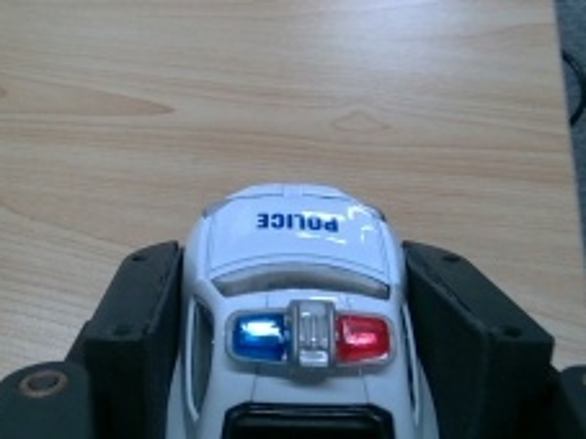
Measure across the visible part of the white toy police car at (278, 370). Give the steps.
Actual size ≈ 3.8 cm
Edge pixels: (176, 370), (422, 370)
Apparent size = 422 − 176 = 246 px
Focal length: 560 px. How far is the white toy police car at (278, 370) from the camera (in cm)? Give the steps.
Distance from the camera = focal length × actual size ÷ apparent size = 560 × 3.8 ÷ 246 = 8.7 cm
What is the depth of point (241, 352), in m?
0.081
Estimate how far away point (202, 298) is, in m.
0.089
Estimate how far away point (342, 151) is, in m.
0.210
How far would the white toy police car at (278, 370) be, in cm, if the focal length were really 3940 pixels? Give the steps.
Distance from the camera = focal length × actual size ÷ apparent size = 3940 × 3.8 ÷ 246 = 60.9 cm
